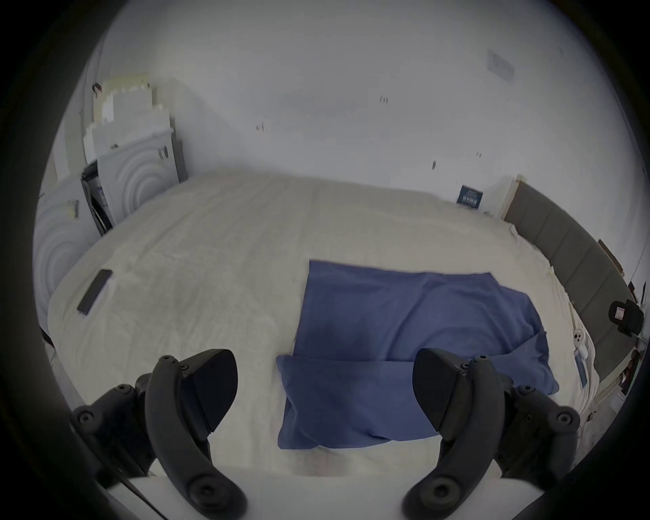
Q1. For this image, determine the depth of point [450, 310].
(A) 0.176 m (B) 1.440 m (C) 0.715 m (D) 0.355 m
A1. D

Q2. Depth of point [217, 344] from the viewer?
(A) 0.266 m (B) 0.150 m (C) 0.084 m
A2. A

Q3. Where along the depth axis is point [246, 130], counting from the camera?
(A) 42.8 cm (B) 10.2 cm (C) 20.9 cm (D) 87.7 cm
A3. D

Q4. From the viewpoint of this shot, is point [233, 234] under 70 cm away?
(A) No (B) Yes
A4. B

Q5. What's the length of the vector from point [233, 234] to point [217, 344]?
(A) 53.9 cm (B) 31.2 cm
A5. B

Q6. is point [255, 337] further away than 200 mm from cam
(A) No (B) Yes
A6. B

